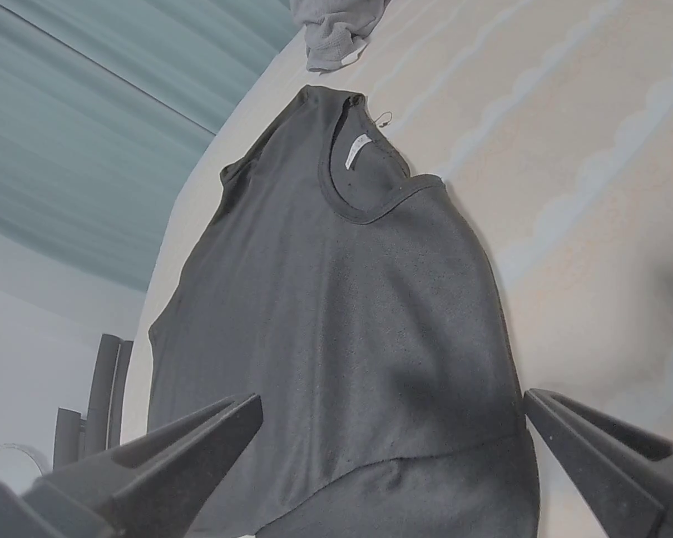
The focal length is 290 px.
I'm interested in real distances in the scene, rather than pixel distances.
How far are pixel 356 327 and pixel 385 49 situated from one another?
31.8 cm

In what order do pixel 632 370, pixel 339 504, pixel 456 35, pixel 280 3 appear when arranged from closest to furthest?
pixel 632 370 → pixel 339 504 → pixel 456 35 → pixel 280 3

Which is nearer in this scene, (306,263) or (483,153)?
(483,153)

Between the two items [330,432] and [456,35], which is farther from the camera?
[456,35]

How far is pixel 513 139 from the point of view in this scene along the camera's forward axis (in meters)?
0.127

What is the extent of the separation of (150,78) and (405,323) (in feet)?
5.916

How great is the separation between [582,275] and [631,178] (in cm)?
4.8

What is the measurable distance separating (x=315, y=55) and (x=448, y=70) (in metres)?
0.252

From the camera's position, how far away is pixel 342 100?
27.7 cm

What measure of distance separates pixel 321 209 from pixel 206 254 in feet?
0.949

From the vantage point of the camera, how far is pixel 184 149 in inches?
61.63

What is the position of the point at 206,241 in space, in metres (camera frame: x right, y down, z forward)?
(-0.215, -0.043, 0.460)

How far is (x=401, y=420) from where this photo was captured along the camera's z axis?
0.385 feet

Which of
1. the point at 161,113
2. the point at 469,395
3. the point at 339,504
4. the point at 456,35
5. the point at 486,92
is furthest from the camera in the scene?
the point at 161,113

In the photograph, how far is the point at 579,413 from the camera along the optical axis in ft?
0.193

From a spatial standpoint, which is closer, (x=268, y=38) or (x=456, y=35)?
(x=456, y=35)

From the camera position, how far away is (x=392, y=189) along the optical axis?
0.172 m

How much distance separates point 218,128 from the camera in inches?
59.52

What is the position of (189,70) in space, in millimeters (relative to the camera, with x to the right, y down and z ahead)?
(-799, -1001, 1243)

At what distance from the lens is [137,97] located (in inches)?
50.03

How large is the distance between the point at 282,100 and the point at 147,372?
652 millimetres

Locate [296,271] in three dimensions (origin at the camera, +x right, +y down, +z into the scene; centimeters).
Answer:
(-3.1, 0.2, 22.9)

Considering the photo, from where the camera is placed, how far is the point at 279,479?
0.530 ft
